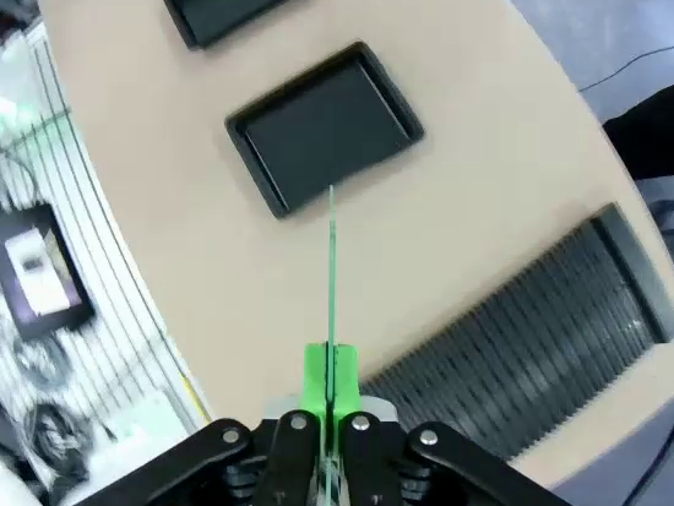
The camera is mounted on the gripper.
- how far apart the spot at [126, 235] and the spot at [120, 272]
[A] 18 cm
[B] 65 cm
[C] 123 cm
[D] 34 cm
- A
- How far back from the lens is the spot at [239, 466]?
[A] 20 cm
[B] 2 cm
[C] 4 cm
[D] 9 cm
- D
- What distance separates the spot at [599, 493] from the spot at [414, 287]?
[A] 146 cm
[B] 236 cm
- A
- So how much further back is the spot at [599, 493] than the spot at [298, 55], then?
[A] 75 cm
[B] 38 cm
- A
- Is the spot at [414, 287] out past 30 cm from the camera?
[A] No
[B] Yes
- B
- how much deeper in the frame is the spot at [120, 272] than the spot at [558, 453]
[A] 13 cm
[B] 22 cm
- B
